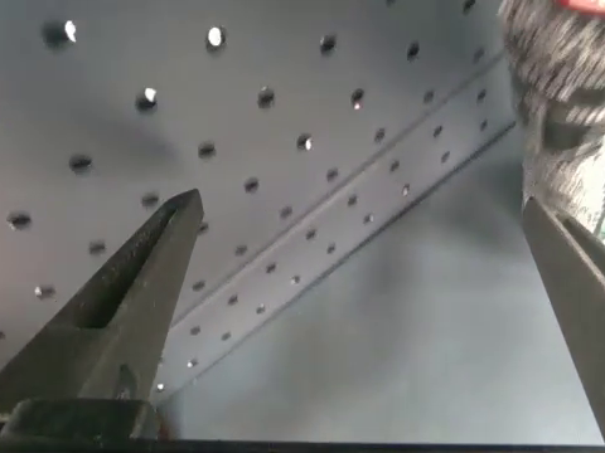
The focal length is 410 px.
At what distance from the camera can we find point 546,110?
0.088 m

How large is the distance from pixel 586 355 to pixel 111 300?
4.29 inches

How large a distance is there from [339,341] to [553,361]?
0.323ft

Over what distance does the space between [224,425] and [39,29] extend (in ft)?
0.652

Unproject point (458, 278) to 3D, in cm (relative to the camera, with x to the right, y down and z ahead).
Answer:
(7.7, 2.6, 19.8)

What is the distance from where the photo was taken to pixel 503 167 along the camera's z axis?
0.209 metres

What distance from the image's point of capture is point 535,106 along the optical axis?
0.296 feet

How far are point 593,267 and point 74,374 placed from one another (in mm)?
108

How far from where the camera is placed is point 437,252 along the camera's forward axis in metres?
0.207

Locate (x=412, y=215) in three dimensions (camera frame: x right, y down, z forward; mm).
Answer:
(60, -6, 220)

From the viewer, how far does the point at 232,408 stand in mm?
224

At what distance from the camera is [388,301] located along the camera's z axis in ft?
0.684

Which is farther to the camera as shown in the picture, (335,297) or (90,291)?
(335,297)

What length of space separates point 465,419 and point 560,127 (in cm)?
13.7

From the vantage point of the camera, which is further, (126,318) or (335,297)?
(335,297)

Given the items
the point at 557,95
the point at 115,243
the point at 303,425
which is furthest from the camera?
the point at 303,425

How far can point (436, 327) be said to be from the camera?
7.64 inches

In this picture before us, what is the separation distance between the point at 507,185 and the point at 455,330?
7.9 cm

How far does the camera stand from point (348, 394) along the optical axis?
20.0cm

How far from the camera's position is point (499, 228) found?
199 mm

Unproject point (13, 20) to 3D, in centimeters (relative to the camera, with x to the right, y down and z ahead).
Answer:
(-5.9, -4.2, 8.8)

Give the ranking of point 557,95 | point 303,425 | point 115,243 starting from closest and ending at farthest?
point 557,95 < point 115,243 < point 303,425

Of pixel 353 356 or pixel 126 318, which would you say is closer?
pixel 126 318
